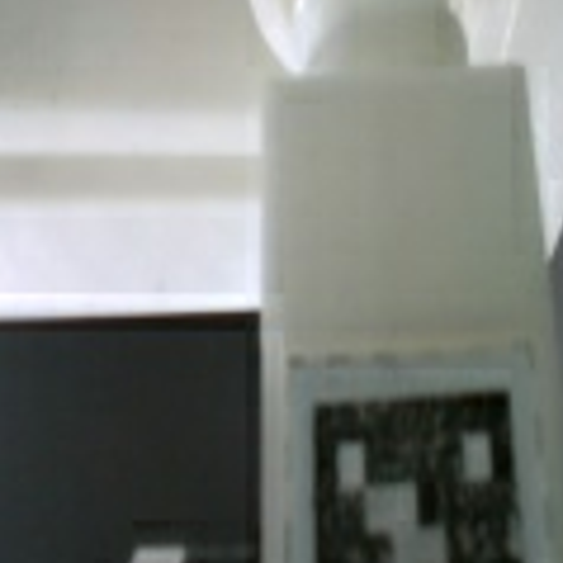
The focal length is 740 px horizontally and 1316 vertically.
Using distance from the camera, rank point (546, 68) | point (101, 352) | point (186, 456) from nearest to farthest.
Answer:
1. point (546, 68)
2. point (101, 352)
3. point (186, 456)

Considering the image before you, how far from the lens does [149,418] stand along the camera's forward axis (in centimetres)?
22.4

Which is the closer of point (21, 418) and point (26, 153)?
point (26, 153)

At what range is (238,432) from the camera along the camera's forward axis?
231 mm

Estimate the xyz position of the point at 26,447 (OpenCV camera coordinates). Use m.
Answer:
(-0.073, 0.026, 0.228)

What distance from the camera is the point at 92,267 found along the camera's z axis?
138mm

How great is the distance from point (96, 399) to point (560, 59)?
143 millimetres

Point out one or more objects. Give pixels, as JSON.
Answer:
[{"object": "leg", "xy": [399, 305]}]

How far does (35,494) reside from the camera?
0.792 ft

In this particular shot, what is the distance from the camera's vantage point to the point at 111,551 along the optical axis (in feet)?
0.865

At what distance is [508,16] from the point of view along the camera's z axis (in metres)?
0.117

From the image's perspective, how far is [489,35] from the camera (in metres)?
0.120

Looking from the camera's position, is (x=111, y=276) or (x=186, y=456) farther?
(x=186, y=456)

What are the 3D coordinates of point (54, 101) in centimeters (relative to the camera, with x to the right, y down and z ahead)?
(-3.6, -1.6, 12.5)

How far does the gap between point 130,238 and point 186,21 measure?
0.078 feet

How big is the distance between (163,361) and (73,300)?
70 mm

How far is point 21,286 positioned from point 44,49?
26 millimetres

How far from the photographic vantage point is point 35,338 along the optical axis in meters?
0.202
